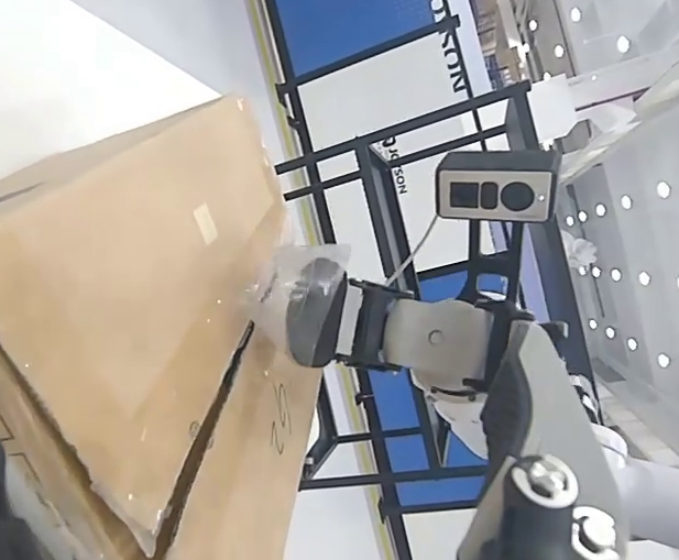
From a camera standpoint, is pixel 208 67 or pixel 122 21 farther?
pixel 208 67

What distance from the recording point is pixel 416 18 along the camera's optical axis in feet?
10.44

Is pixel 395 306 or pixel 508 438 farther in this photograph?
pixel 395 306

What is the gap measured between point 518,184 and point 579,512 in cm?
25.3

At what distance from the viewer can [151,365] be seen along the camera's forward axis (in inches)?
7.56

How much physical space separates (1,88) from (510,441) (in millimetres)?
422

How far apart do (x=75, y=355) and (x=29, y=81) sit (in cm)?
34.6

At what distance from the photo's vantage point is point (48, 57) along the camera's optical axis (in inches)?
16.63

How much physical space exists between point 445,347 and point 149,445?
0.17 meters

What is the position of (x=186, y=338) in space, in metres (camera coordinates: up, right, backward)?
(-0.025, -0.066, -0.222)

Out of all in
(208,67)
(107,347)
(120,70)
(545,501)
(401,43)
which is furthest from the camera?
(401,43)

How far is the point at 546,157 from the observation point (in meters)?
0.31

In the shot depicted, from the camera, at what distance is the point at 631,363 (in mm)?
6118

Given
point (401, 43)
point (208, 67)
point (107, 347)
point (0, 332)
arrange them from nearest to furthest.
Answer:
point (0, 332) → point (107, 347) → point (208, 67) → point (401, 43)

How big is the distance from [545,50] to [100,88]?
6200mm

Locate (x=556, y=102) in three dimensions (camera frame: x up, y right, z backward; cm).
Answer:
(156.3, 190.3, -500.2)

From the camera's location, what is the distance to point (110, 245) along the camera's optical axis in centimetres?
18.5

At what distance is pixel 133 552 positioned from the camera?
0.509ft

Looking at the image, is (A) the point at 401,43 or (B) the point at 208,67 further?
(A) the point at 401,43

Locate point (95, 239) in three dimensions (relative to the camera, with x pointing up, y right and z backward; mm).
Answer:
(15, -86, -177)

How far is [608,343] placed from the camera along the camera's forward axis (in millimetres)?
6179

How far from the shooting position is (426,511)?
3.06 metres

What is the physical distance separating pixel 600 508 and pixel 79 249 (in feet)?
0.52
